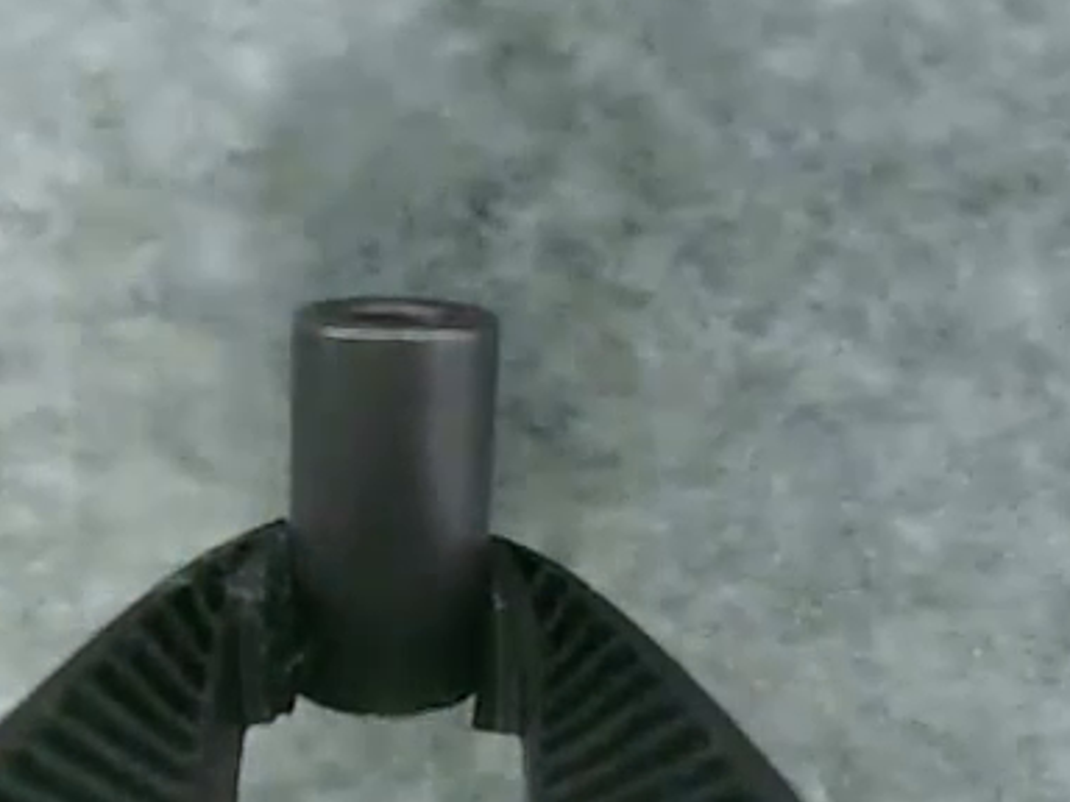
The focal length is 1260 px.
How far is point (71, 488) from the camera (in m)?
0.130
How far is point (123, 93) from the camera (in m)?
0.119
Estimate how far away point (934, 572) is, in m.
0.130
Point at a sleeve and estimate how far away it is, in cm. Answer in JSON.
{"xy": [391, 494], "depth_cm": 11.2}
